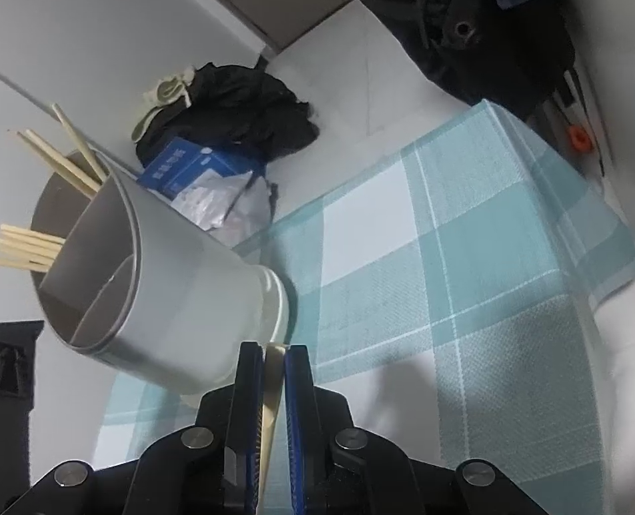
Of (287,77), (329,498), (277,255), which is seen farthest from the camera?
(287,77)

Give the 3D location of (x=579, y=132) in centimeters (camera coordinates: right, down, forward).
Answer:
(49.4, -22.6, 62.7)

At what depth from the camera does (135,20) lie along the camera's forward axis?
162.3 cm

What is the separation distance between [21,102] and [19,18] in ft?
1.487

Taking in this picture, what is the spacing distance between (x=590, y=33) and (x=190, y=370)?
16.73 inches

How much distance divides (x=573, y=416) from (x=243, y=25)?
264.4 cm

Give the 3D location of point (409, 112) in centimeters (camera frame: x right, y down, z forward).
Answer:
(26.4, -40.4, 109.0)

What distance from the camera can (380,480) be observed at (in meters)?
0.067

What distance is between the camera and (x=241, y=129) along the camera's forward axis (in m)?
1.264

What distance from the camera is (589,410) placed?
121 mm

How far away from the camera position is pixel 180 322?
0.216 meters

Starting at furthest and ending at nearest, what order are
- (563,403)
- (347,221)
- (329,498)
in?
(347,221) → (563,403) → (329,498)

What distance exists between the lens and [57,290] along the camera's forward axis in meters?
0.242

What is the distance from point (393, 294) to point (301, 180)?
1.108 meters

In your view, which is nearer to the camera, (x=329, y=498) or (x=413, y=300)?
(x=329, y=498)

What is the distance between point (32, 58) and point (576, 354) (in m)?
1.710

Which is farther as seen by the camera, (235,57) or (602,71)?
(235,57)

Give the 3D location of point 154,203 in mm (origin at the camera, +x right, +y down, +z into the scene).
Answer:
(-96, -32, 228)

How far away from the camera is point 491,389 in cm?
15.6

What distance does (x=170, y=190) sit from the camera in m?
1.402

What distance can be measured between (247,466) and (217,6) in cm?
264.2

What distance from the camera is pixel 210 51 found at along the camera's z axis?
6.598ft

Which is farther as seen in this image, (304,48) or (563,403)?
(304,48)
